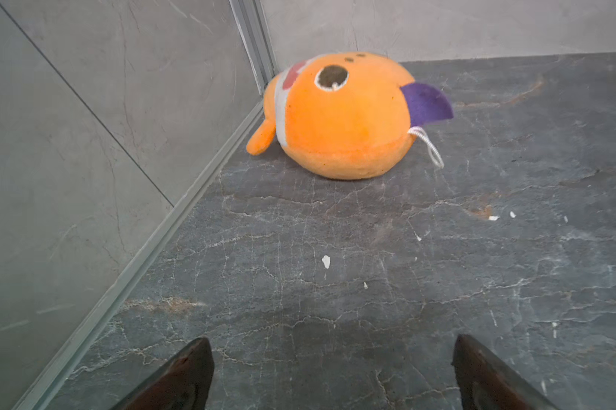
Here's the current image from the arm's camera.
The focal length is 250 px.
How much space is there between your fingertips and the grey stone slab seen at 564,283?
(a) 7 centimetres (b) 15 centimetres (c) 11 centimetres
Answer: (b) 15 centimetres
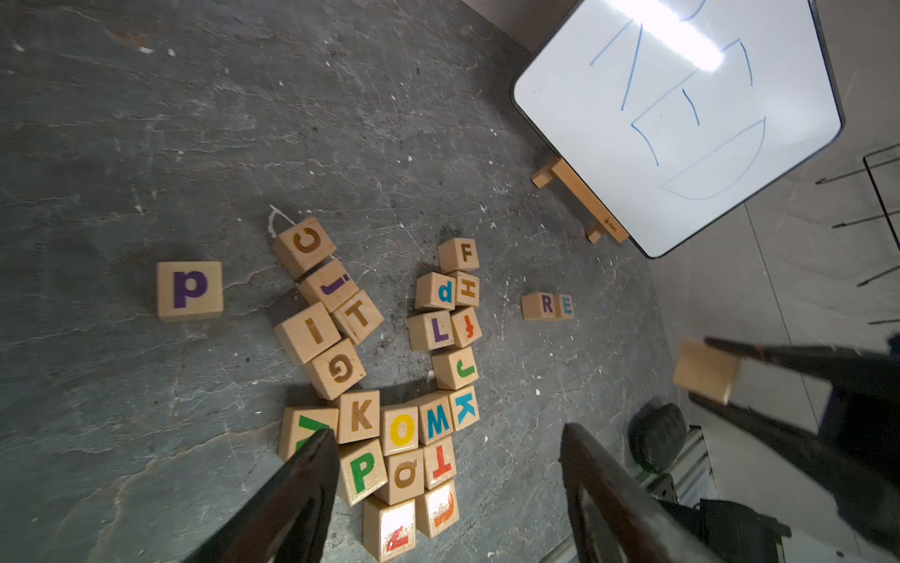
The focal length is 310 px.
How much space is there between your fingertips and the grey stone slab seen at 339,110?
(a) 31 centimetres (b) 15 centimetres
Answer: (a) 31 centimetres
